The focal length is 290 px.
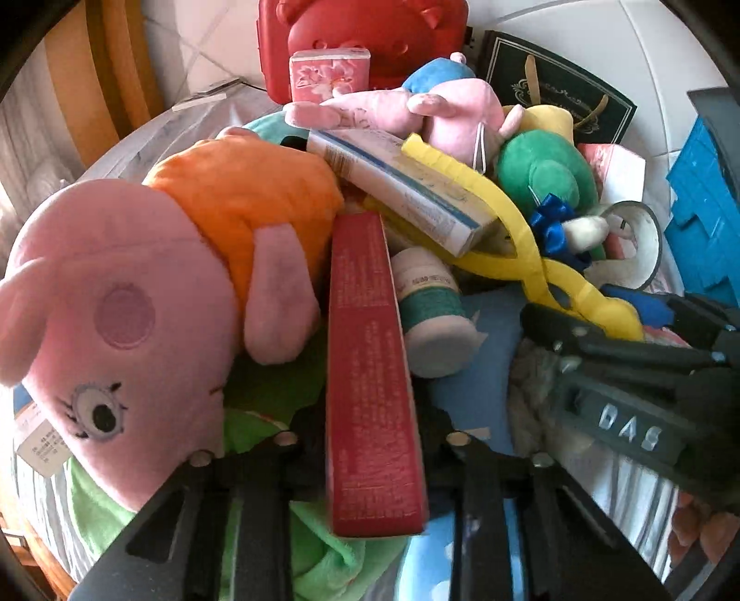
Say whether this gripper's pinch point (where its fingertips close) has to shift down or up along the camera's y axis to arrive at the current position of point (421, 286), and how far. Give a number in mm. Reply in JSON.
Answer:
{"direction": "up", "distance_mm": 45}

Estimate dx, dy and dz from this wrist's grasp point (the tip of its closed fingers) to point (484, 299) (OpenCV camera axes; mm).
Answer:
(61, -42, 10)

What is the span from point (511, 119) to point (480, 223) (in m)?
0.133

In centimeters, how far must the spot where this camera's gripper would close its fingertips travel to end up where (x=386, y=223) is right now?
8.2

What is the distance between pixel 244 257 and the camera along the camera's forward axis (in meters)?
0.086

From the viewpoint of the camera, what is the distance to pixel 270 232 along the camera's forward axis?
0.305ft

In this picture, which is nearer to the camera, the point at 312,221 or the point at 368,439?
the point at 368,439

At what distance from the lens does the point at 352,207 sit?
0.147 metres

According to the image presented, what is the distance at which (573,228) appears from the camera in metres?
0.126

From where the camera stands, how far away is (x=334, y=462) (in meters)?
0.069

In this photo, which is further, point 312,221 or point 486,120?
point 486,120

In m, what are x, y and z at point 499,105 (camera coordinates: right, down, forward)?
(0.105, -0.166, 0.166)

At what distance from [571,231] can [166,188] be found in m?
0.192

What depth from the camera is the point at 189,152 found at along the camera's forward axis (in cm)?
9.0

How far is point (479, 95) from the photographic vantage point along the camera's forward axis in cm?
16.0

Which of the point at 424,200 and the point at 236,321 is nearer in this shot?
the point at 236,321

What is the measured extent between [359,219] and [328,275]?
0.032 metres

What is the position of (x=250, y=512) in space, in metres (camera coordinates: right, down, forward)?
(-0.027, 0.046, 0.050)

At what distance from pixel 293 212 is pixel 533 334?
116 mm

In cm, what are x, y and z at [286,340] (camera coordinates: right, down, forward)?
(-2.8, 1.0, 9.6)

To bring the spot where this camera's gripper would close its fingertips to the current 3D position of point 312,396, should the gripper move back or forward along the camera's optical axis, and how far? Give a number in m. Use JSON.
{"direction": "back", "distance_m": 0.021}

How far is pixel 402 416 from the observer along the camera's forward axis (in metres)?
0.077

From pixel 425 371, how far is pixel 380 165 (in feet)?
0.332

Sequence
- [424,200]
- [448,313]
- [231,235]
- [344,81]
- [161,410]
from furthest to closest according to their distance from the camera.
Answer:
[344,81]
[424,200]
[448,313]
[231,235]
[161,410]

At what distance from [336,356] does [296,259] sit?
0.038 meters

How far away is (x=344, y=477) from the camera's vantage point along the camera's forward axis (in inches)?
2.61

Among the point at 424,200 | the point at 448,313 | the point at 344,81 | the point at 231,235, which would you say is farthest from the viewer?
the point at 344,81
